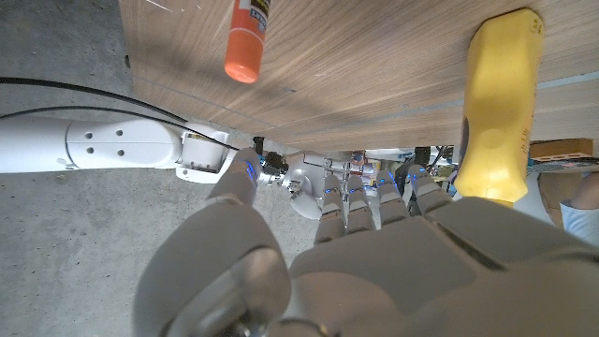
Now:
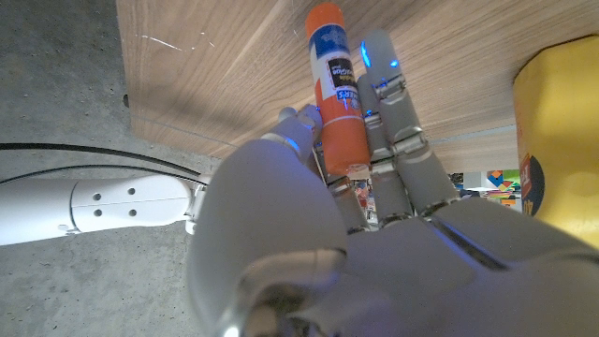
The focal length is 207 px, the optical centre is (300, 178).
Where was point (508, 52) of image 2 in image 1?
[457, 23]
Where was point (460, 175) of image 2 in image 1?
[451, 149]
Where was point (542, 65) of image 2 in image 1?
[482, 35]
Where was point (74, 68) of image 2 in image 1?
[77, 27]
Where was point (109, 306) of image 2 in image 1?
[122, 250]
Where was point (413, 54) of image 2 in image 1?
[375, 22]
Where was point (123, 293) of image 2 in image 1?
[133, 240]
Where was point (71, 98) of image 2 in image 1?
[76, 58]
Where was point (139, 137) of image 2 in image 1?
[142, 98]
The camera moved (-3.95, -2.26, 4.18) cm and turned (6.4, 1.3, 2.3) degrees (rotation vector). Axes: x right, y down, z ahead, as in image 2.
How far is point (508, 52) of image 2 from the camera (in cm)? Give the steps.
Same point in image 1: (457, 23)
Lens distortion: small, but non-square pixels can throw off triangulation
Depth by eye: about 18.7 cm
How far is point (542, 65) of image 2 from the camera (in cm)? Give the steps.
Same point in image 1: (482, 35)
Lens distortion: small, but non-square pixels can throw off triangulation
Depth by eye: about 17.8 cm
